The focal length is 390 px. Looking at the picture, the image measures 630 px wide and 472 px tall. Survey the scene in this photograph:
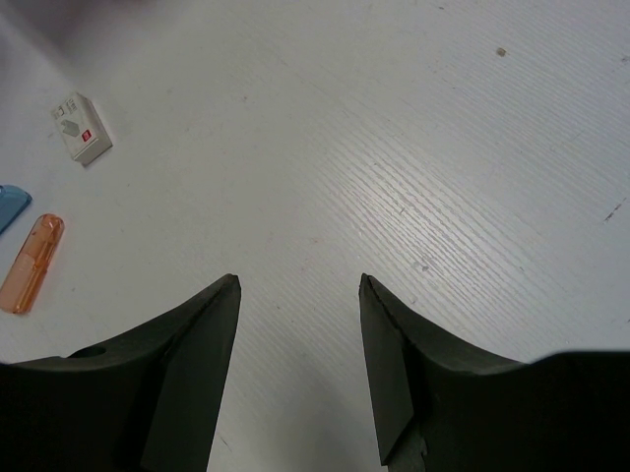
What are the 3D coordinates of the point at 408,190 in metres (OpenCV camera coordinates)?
(0.063, -0.035, 0.261)

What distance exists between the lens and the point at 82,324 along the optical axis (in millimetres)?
303

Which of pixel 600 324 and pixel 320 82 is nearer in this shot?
pixel 600 324

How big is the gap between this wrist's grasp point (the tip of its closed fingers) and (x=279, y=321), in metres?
0.12

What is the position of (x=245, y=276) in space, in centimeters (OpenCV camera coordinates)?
(-5.0, 2.5, 27.8)

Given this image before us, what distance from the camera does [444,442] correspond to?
61mm

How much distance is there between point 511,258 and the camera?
0.24 m

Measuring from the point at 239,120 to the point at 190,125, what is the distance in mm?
43

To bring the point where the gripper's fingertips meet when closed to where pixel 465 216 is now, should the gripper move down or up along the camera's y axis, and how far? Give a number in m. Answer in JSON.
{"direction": "up", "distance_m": 0.033}

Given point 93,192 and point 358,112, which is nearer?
point 358,112

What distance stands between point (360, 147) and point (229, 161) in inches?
3.97

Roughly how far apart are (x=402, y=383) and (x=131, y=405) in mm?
51

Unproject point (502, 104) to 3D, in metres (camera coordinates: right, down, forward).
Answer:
(0.125, -0.092, 0.256)

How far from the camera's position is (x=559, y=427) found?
35mm

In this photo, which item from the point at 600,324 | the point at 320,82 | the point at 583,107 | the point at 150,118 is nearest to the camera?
the point at 600,324

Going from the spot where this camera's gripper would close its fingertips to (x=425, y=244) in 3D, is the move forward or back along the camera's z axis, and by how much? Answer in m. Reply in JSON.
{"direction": "forward", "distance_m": 0.103}

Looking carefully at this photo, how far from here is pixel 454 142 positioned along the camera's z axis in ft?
0.85

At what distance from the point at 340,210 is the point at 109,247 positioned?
18.9cm

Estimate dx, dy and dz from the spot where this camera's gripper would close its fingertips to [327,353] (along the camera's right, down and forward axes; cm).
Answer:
(1.4, 5.7, 10.6)

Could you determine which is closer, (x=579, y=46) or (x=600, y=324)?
(x=600, y=324)

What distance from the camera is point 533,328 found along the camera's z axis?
22.9 centimetres

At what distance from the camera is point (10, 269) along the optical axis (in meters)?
0.33

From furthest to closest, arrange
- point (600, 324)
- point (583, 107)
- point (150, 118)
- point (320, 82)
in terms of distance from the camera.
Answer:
point (150, 118) > point (320, 82) > point (583, 107) > point (600, 324)

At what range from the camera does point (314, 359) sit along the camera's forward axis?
256 millimetres

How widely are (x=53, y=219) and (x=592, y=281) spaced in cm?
39.7

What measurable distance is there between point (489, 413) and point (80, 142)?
1.180ft

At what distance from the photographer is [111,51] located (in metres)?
0.34
